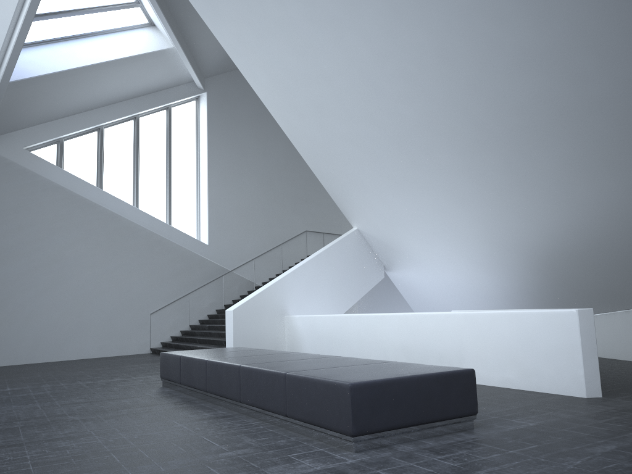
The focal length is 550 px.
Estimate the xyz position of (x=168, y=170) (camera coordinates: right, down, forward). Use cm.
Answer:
(-534, -240, 1976)

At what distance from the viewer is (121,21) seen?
54.8 feet

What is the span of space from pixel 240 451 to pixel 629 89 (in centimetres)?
620

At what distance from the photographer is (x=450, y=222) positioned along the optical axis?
12751 mm

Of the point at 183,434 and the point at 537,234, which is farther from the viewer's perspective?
the point at 537,234

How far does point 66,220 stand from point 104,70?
4612mm

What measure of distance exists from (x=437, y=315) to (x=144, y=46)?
13.1 metres

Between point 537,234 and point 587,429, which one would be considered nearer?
point 587,429

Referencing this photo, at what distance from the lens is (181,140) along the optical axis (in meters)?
20.5

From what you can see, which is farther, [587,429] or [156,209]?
[156,209]

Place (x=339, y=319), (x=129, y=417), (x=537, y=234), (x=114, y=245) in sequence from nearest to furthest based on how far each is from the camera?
(x=129, y=417)
(x=537, y=234)
(x=339, y=319)
(x=114, y=245)

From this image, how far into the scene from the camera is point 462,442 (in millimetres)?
4752

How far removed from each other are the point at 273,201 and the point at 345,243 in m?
6.95

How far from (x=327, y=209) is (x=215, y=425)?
19.6 meters

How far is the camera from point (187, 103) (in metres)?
20.9

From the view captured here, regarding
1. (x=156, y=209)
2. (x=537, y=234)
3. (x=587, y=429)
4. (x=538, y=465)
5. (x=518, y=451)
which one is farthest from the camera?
(x=156, y=209)

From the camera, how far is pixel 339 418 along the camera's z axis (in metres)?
4.68

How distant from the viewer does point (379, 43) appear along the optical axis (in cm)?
922

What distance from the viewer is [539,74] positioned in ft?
24.7

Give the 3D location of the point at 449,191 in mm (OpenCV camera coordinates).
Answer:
(2841, -964, 11636)

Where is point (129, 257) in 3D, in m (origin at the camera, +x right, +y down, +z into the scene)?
(-6.04, 0.67, 17.71)

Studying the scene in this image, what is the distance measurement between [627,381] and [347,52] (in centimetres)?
711

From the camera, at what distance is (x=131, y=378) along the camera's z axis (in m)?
10.7
